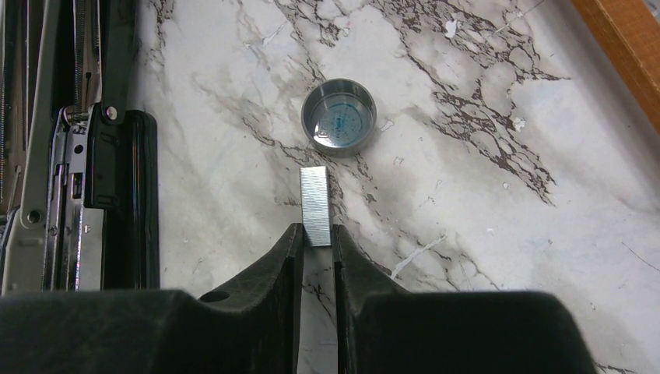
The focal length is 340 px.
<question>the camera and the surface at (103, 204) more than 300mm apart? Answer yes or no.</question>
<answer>no</answer>
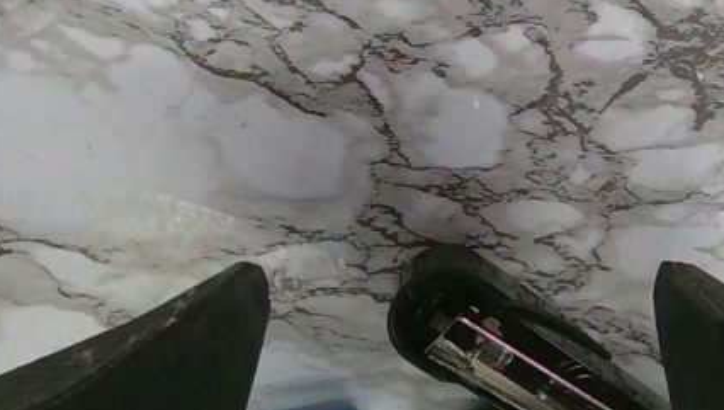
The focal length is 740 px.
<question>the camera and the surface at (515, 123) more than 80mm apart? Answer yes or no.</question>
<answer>yes</answer>
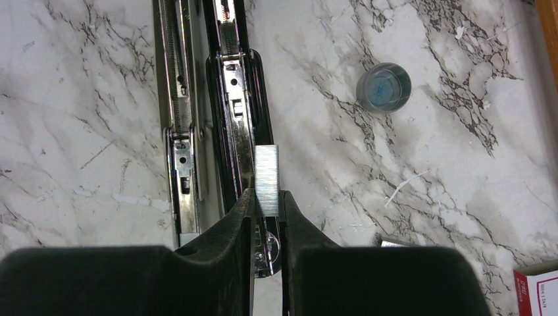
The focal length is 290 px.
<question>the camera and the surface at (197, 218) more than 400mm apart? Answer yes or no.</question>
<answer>no</answer>
